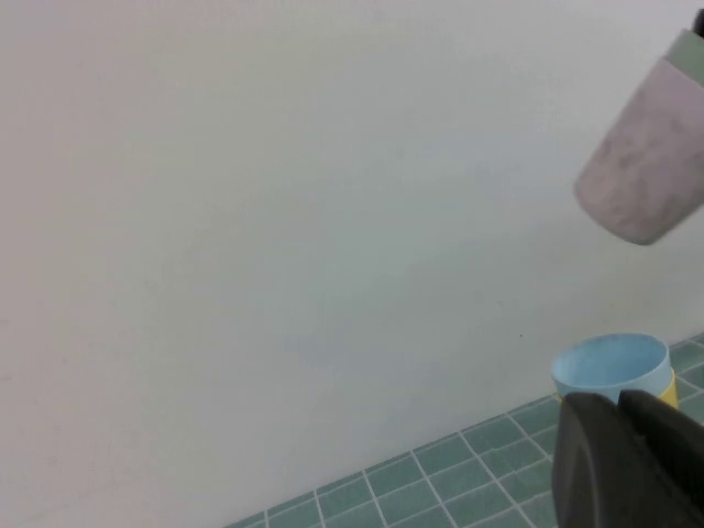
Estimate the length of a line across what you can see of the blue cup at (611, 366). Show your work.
Real size ≈ 8.3 cm
Opposite edges: (553, 363), (672, 371)
Size in pixels = √((672 - 553)² + (371 - 363)²) = 119 px
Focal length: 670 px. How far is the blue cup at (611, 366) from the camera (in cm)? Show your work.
Depth = focal length × real size / size in pixels = 670 × 8.3 / 119 = 46.7 cm
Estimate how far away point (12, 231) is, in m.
0.546
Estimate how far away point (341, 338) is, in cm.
62.3
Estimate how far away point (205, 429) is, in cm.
62.0
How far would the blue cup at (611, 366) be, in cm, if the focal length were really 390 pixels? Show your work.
Depth = focal length × real size / size in pixels = 390 × 8.3 / 119 = 27.2 cm
